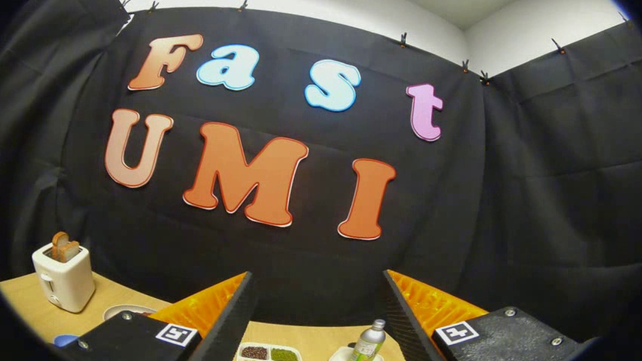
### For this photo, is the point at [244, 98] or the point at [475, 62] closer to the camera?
The point at [244, 98] sits closer.

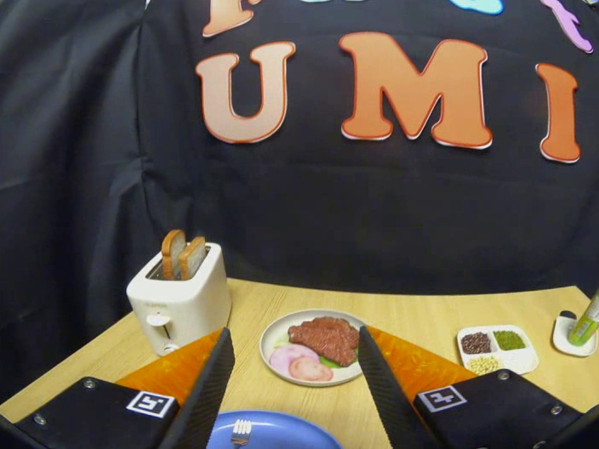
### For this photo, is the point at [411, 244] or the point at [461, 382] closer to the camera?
The point at [461, 382] sits closer.

